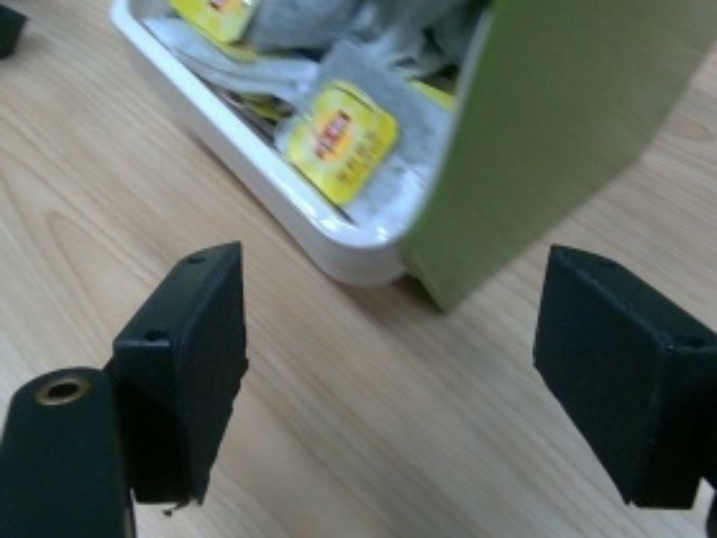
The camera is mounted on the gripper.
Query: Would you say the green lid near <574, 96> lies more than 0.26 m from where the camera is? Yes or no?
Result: No
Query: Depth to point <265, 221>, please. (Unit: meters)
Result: 0.207 m
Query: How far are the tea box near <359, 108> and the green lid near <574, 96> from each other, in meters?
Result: 0.056 m
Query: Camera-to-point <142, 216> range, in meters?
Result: 0.206 m
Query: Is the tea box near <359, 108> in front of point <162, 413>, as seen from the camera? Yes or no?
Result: No
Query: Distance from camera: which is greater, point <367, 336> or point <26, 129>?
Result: Point <26, 129>
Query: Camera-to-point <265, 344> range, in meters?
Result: 0.179 m
